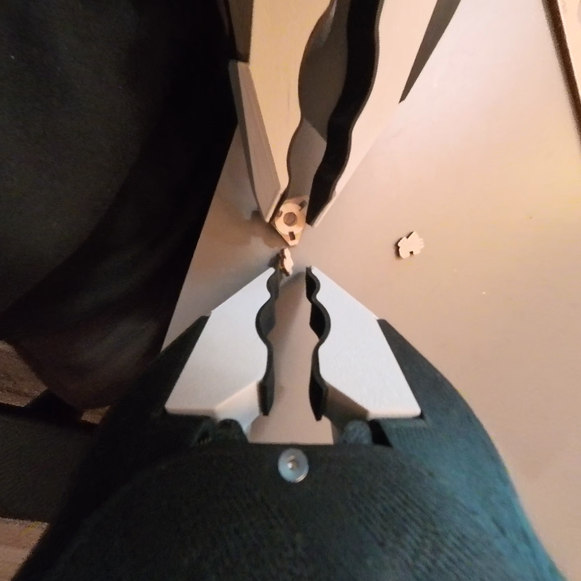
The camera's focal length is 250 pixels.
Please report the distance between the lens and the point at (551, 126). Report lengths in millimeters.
157 mm

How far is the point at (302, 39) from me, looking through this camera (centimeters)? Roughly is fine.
8 cm

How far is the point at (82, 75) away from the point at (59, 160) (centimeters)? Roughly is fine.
3 cm

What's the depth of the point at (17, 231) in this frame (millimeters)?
97 mm

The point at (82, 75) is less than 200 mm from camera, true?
yes

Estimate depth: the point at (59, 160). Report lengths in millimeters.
99 mm

